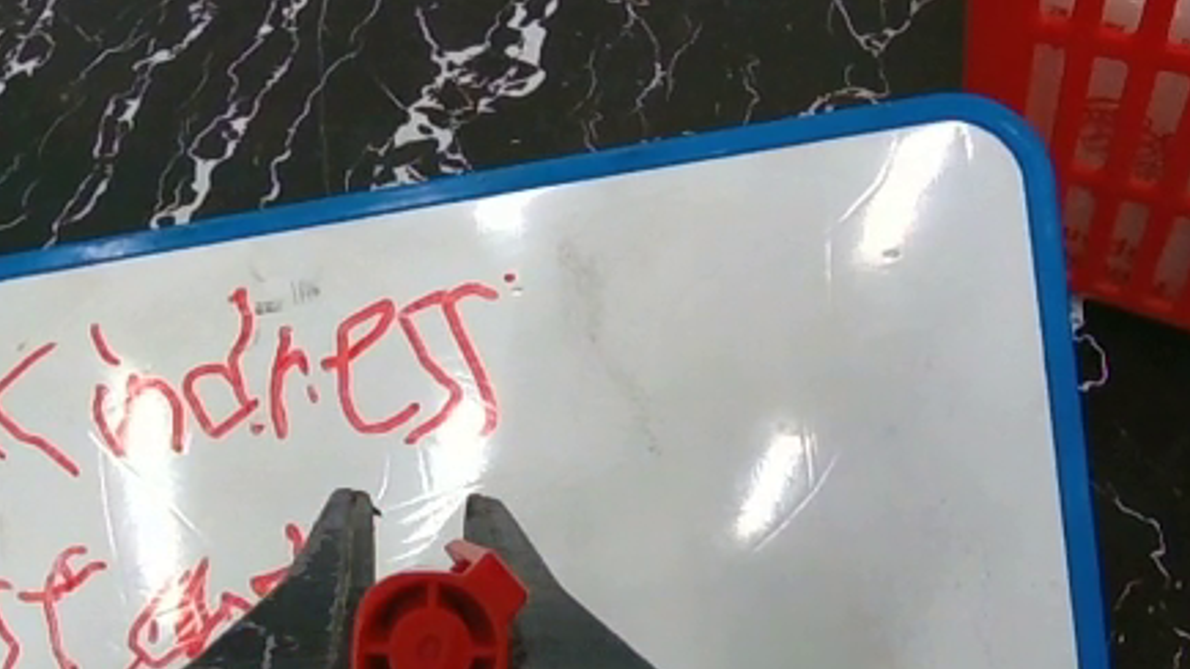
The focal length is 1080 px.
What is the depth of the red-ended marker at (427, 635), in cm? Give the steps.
True size ≈ 1.3 cm
Endpoints: (359, 619), (508, 654)
Apparent size = √((508 − 359)² + (654 − 619)²) = 153 px
Depth = focal length × true size / apparent size = 1080 × 1.3 / 153 = 9.2 cm
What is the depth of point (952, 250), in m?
0.220
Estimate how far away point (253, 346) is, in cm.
24.8
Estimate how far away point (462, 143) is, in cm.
46.5
